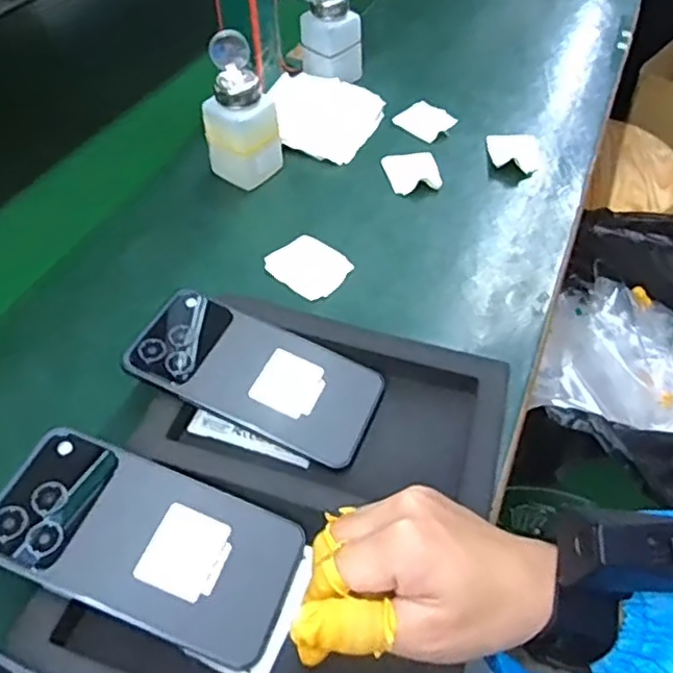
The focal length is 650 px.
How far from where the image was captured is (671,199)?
1.032m

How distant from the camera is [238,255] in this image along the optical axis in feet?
1.848

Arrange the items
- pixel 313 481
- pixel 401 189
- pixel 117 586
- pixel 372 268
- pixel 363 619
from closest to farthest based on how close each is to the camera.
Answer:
1. pixel 363 619
2. pixel 117 586
3. pixel 313 481
4. pixel 372 268
5. pixel 401 189

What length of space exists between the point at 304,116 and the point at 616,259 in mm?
430

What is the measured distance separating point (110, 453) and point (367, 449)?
15.3cm

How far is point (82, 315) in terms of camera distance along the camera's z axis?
526mm

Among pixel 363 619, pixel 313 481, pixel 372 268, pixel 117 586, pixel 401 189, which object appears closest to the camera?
pixel 363 619

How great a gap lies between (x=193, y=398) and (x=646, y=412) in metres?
0.480

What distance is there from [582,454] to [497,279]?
6.73 inches

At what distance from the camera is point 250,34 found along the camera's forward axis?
1.989 ft

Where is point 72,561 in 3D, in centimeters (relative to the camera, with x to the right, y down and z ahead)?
(-13.5, 11.2, 37.0)

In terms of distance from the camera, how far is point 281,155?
620 millimetres

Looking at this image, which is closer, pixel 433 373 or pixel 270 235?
pixel 433 373

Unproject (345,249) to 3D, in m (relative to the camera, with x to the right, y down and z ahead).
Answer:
(0.009, -0.080, 0.568)

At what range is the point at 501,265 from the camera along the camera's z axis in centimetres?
54.7

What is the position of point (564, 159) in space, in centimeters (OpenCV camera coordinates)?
(22.8, -17.8, 61.3)

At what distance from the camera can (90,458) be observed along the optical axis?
1.313 ft

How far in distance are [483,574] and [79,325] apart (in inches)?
14.01

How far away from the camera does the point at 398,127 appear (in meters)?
0.659

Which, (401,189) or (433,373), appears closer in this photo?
(433,373)

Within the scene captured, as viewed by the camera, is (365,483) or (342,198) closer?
(365,483)

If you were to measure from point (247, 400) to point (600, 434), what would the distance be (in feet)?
0.965

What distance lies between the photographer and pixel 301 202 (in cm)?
60.0
